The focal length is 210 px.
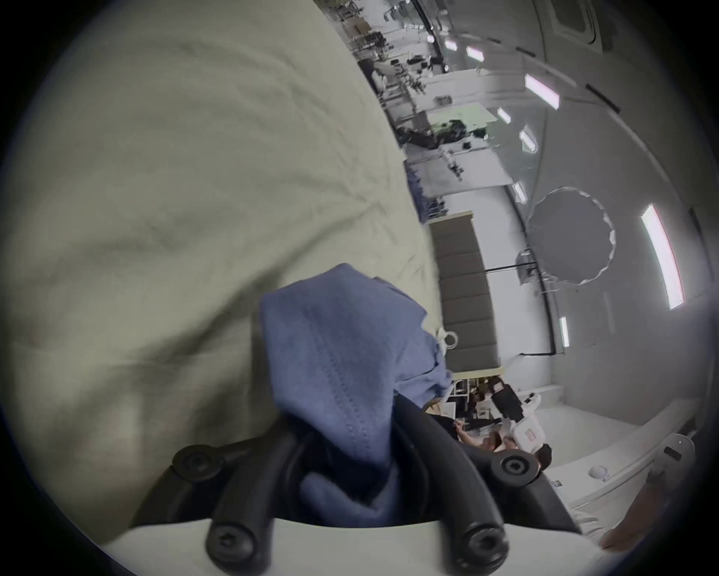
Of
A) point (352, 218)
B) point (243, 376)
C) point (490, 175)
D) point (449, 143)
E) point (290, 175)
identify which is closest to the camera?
point (243, 376)

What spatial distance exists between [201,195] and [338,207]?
0.148m

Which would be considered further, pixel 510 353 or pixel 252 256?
pixel 510 353

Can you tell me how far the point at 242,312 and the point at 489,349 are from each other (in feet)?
4.436

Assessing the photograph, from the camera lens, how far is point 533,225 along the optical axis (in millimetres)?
1371

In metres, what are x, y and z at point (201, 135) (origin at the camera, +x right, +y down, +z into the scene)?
(-0.086, -0.083, 0.074)

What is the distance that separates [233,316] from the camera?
0.085 meters

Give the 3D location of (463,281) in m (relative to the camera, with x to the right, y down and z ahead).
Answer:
(0.691, -0.054, 1.309)

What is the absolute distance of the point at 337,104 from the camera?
0.281 metres

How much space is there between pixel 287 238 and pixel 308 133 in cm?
13.5

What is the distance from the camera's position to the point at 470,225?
4.618ft

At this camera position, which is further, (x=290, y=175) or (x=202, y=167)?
(x=290, y=175)

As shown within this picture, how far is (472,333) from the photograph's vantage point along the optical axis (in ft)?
3.864

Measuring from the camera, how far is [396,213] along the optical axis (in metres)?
0.485

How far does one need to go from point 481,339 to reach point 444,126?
279.3cm

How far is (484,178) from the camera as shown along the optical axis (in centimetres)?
258.5

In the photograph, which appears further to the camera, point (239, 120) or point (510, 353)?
point (510, 353)

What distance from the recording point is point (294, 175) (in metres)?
0.149

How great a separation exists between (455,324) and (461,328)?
0.144ft

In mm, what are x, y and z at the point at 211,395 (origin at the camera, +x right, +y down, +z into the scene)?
(-64, 46, 70)

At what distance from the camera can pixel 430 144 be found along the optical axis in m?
2.293

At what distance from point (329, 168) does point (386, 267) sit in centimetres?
16.9

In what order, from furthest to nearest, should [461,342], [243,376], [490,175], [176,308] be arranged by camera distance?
[490,175] → [461,342] → [243,376] → [176,308]
